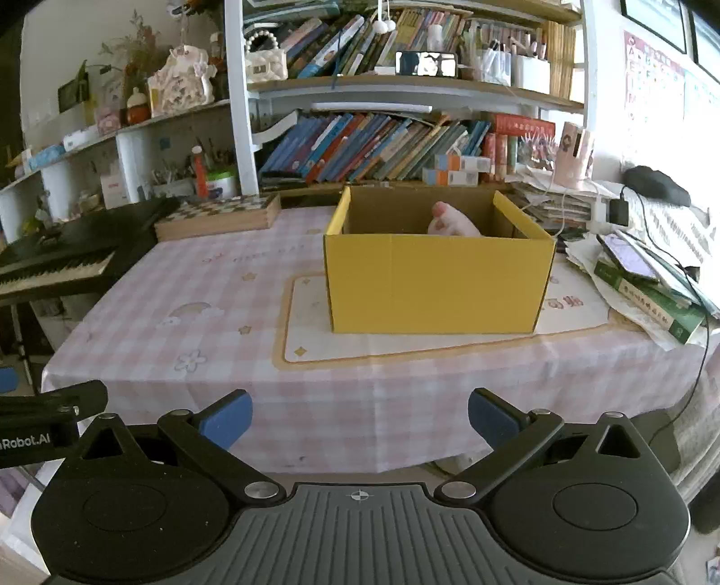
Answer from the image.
Q: How much distance lies between the pink plush toy near [450, 222] and the pink checked tablecloth near [203, 288], point to point? Use a full sentence.
A: Taking depth into account, the pink plush toy near [450, 222] and the pink checked tablecloth near [203, 288] are 38 cm apart.
Q: Quick one: depth of the cream mat near [405, 347]? Use a full sentence.
A: The cream mat near [405, 347] appears at a camera distance of 35 cm.
Q: Could you check which is nearer to the camera, the pink plush toy near [450, 222] or the yellow cardboard box near [437, 283]? Use a full sentence.
A: Checking the pink plush toy near [450, 222] against the yellow cardboard box near [437, 283], the one with less depth is the yellow cardboard box.
Q: How far is the yellow cardboard box near [437, 283] located from the cream mat near [405, 347]? Use a full sentence.
A: From the yellow cardboard box near [437, 283] to the cream mat near [405, 347] it is 8 cm.
Q: depth of the phone near [630, 256]
Use a full sentence.
A: The phone near [630, 256] has a depth from the camera of 43 cm.
Q: If I'm looking through this camera, how far away is the point at [378, 468]? Use a full sentence.
A: The estimated depth of the point at [378, 468] from the camera is 40 cm.
